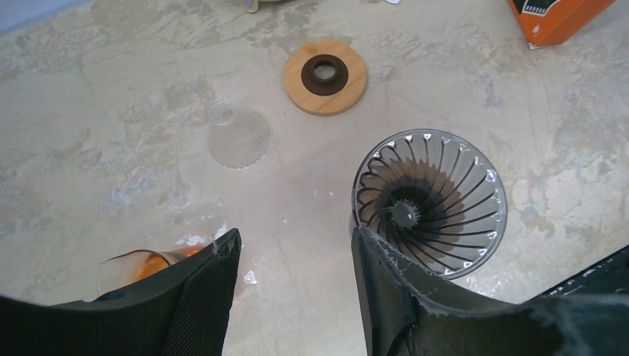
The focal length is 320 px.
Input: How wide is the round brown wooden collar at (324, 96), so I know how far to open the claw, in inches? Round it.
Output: ~5 in
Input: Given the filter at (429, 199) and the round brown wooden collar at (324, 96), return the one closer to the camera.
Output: The filter
